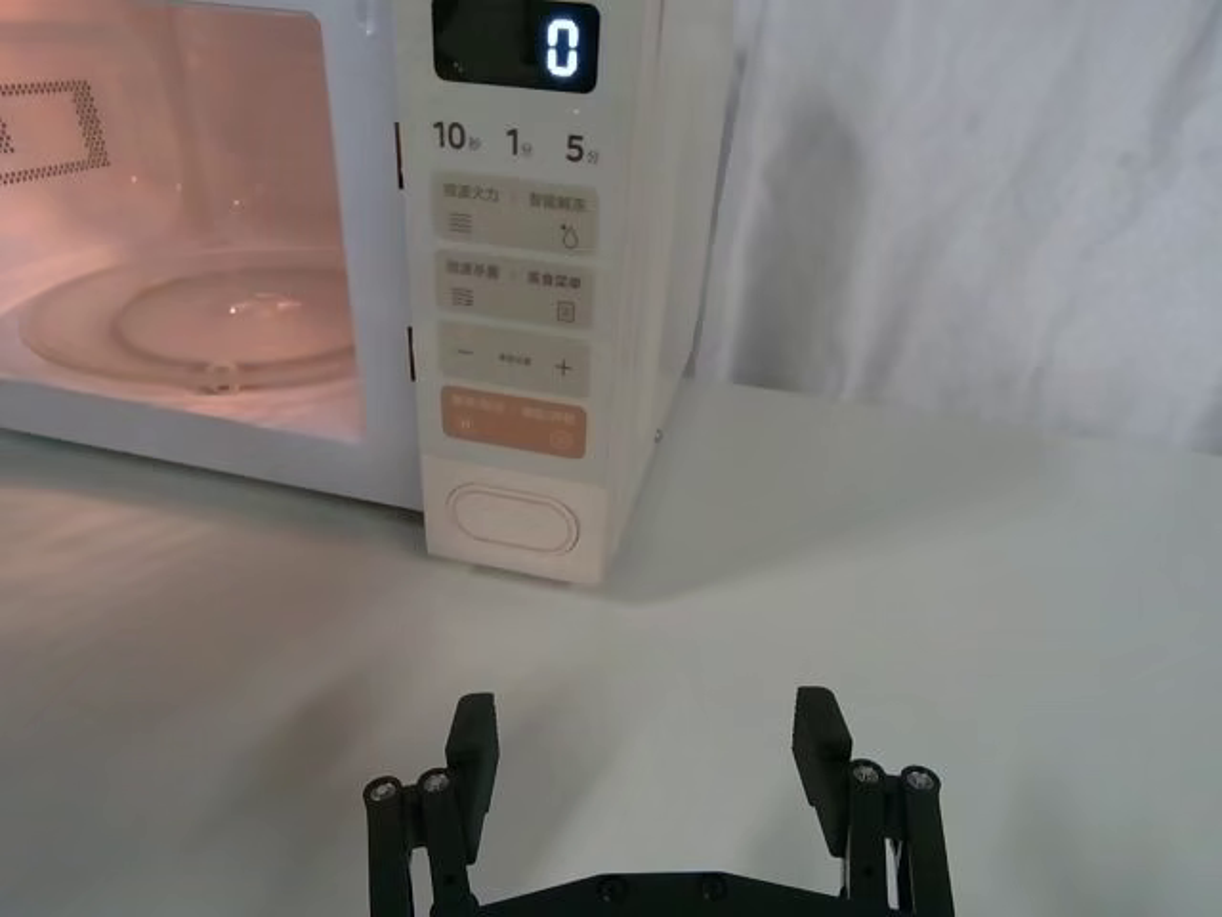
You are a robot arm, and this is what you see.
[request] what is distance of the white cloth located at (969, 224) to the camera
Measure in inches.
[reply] 21.1 in.
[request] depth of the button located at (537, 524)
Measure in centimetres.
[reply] 31.6 cm.
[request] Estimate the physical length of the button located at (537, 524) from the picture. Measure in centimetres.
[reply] 5.7 cm.
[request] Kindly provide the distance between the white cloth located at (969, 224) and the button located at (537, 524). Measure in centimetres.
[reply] 41.3 cm.
